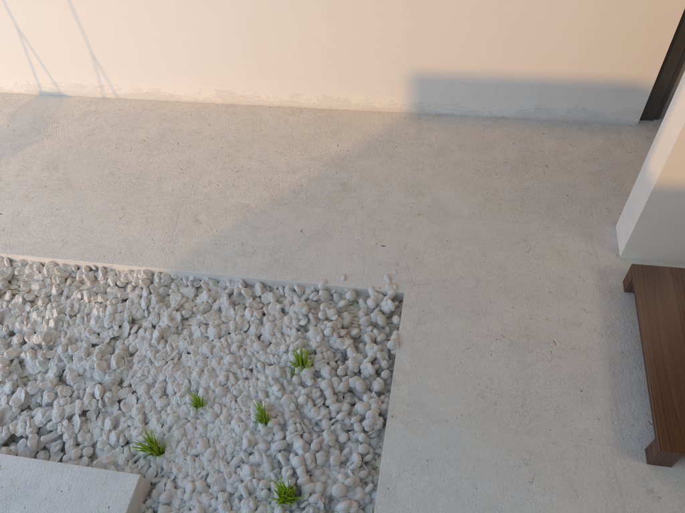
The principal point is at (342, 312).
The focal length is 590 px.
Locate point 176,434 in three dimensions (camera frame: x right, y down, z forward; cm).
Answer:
(-54, 40, 191)

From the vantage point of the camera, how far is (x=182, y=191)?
2.59 meters

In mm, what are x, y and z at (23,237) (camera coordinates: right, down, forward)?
(-1341, -315, 2486)

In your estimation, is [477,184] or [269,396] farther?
[477,184]

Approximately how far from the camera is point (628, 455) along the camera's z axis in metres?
1.77

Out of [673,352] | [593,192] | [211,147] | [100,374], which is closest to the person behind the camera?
[673,352]

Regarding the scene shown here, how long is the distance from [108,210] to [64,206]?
211 millimetres

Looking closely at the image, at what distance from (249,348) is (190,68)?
154cm

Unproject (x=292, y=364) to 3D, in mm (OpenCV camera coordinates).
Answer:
(-169, 177, 1997)

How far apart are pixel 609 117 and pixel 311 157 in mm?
1355

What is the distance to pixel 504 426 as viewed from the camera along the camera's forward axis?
185cm

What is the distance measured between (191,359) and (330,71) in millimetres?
1492

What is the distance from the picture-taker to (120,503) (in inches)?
67.9

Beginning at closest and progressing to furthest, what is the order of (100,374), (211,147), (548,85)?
(100,374), (548,85), (211,147)

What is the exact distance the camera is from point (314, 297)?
7.23 feet

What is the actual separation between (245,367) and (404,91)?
1515 millimetres

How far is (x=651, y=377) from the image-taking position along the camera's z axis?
5.94 feet

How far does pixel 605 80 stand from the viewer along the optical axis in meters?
2.52

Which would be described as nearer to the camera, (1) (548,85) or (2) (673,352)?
(2) (673,352)

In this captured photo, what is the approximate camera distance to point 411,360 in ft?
6.62

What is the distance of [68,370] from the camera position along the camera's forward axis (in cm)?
209

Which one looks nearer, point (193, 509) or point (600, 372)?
point (193, 509)

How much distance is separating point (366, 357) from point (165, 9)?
1.80m
